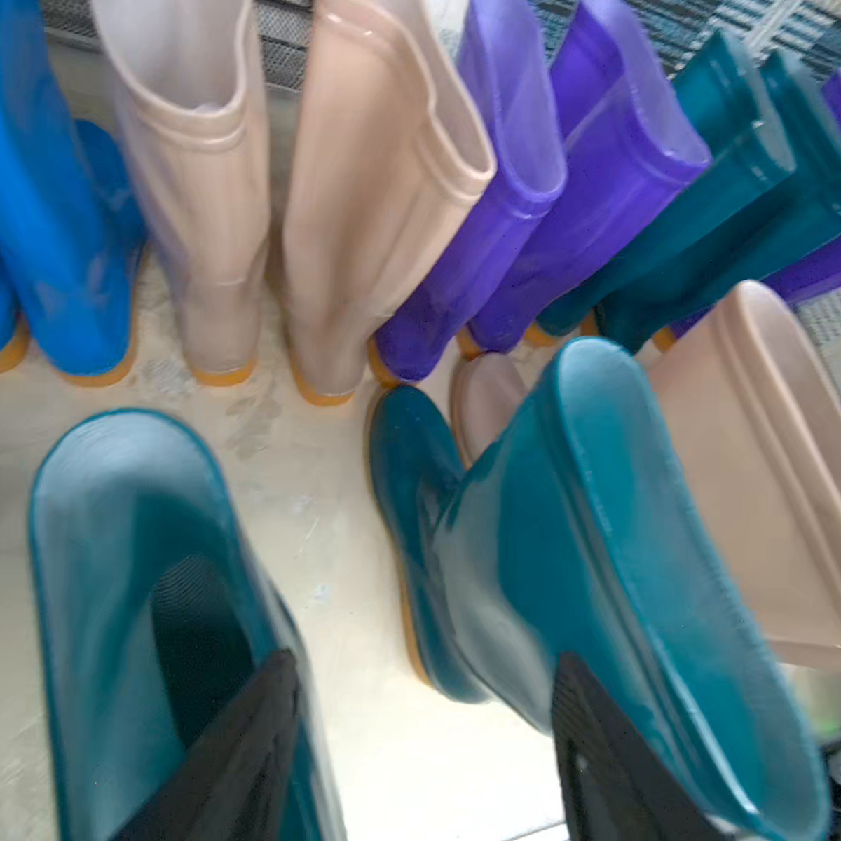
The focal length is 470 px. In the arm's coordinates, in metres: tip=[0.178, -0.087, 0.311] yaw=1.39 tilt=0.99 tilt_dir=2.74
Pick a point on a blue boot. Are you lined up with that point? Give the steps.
Blue boot: at (556, 547)
Spot straight below the gripper: (297, 671)
Offset right in the picture ≈ 0.074 m
Offset up in the picture ≈ 0.041 m
Picture right, in the arm's axes = (cos(yaw), sin(yaw)) = (cos(1.39), sin(1.39)) = (0.180, 0.984)
Picture up, in the arm's axes = (-sin(yaw), cos(yaw)) = (-0.984, 0.180)
Move = offset right × picture right + offset up × picture up = 0.074 × (0.180, 0.984) + 0.041 × (-0.984, 0.180) = (-0.027, 0.080) m
Goal = tip + move = (0.178, -0.087) + (-0.027, 0.080) = (0.151, -0.007) m
Distance to move = √((-0.027)² + 0.080²) = 0.084 m
Lined up (within 0.02 m)? 0.084 ≥ 0.02, so no
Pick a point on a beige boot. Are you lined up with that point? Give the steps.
Beige boot: at (181, 48)
Spot straight below the gripper: (297, 671)
Offset right in the picture ≈ -0.097 m
Offset up in the picture ≈ 0.212 m
Picture right, in the arm's axes = (cos(yaw), sin(yaw)) = (cos(1.39), sin(1.39)) = (0.180, 0.984)
Picture up, in the arm's axes = (-sin(yaw), cos(yaw)) = (-0.984, 0.180)
Move = offset right × picture right + offset up × picture up = -0.097 × (0.180, 0.984) + 0.212 × (-0.984, 0.180) = (-0.226, -0.057) m
Goal = tip + move = (0.178, -0.087) + (-0.226, -0.057) = (-0.048, -0.144) m
Distance to move = √((-0.226)² + (-0.057)²) = 0.233 m
Lined up (within 0.02 m)? 0.233 ≥ 0.02, so no
